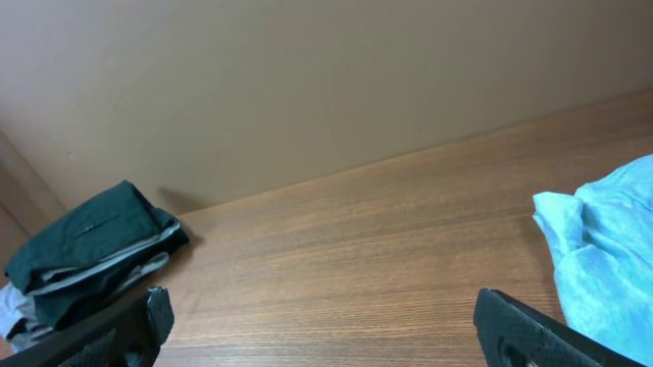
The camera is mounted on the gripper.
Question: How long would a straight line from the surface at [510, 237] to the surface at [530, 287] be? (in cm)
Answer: Close to 7 centimetres.

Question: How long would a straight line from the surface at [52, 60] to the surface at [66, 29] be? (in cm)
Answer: Close to 9 centimetres.

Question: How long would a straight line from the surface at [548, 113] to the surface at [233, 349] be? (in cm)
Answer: Close to 56 centimetres.

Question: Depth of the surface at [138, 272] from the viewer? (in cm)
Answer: Around 57 centimetres.

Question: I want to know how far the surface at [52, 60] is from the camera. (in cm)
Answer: It's roughly 67 centimetres from the lens.

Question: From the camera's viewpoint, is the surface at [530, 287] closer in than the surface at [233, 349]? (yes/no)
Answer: Yes.

